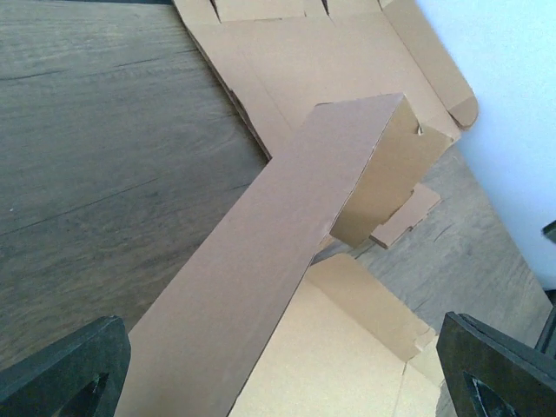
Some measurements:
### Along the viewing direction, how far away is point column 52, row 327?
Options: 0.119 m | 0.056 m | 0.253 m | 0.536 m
0.253 m

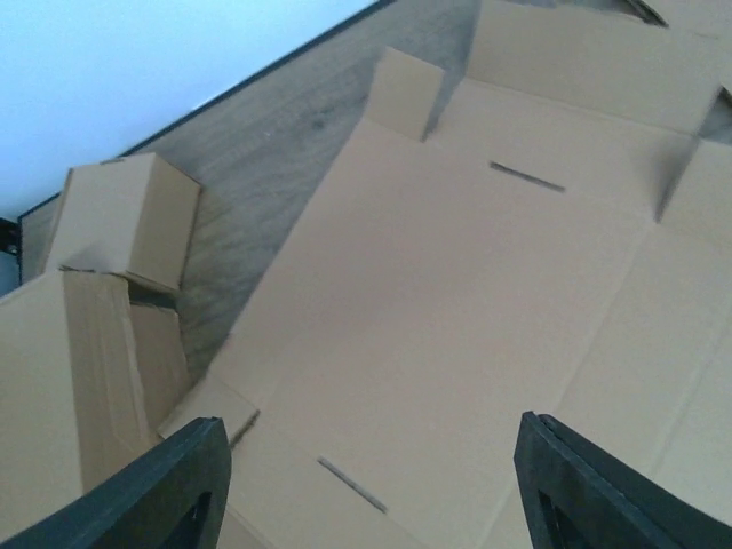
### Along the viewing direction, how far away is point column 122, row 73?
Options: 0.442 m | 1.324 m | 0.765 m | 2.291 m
0.442 m

